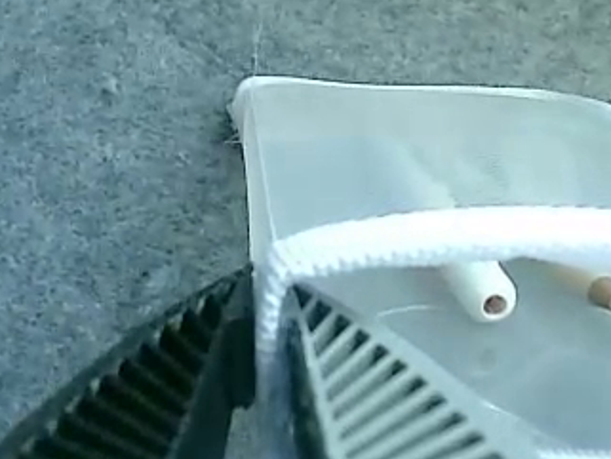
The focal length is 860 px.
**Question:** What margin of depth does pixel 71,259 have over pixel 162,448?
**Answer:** 20.4 cm.

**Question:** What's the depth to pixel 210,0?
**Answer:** 32.8 cm.

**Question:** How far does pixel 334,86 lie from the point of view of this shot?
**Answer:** 32.5 cm.

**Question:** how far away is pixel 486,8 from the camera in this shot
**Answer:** 33.8 cm.

